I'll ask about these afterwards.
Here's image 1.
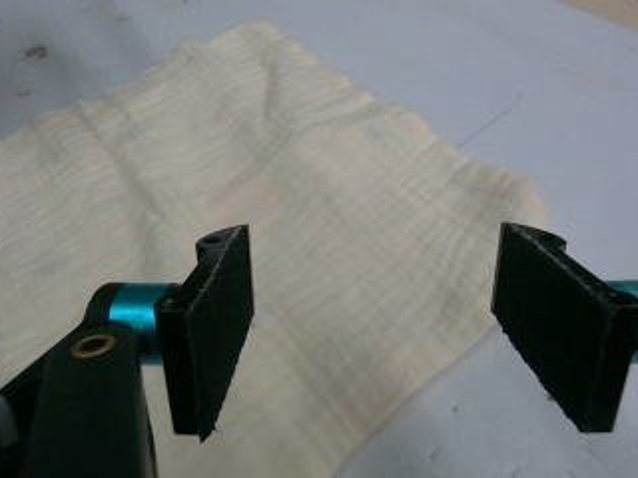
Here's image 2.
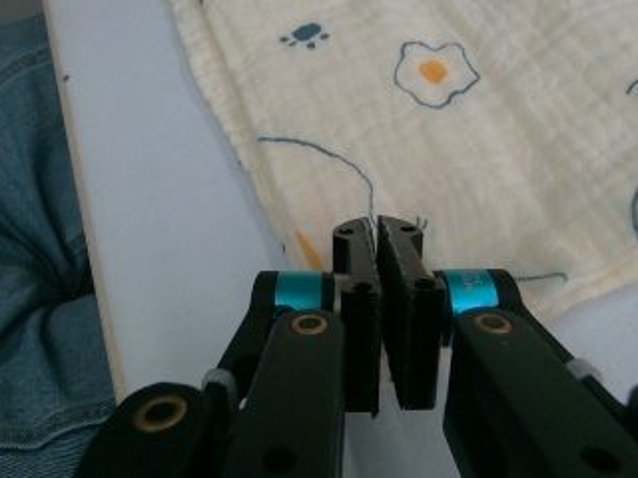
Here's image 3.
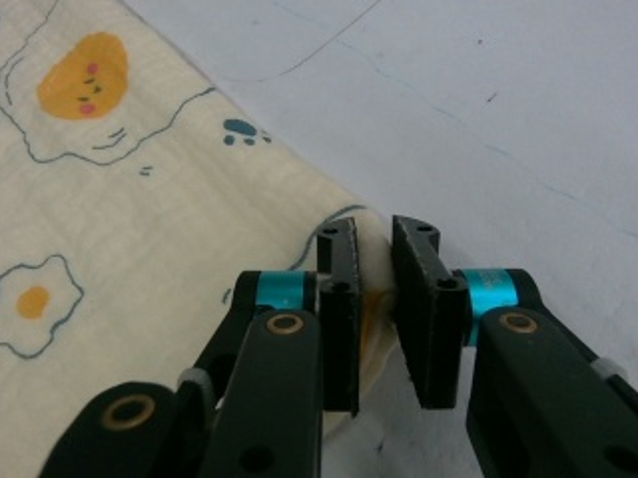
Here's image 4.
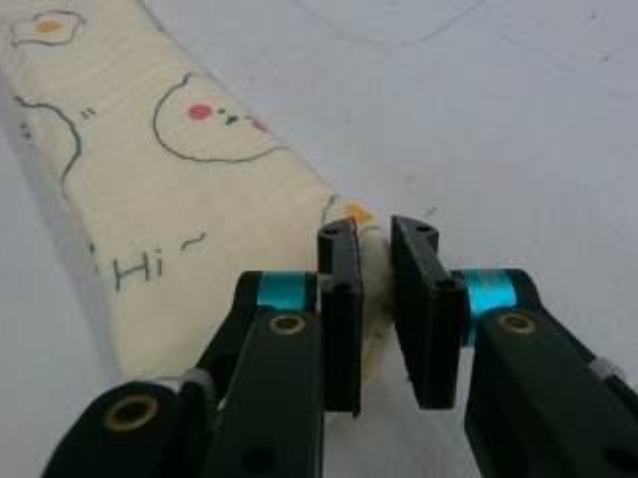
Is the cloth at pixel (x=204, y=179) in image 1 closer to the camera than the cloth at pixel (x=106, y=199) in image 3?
No
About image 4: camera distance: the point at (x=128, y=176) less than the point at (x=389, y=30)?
Yes
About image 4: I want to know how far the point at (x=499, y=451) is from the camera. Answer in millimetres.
~63 millimetres
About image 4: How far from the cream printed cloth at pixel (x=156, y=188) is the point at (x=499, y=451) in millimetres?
~105 millimetres
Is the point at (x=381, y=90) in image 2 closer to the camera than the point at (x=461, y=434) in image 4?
No
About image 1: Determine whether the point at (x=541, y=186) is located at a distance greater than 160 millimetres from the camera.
Yes
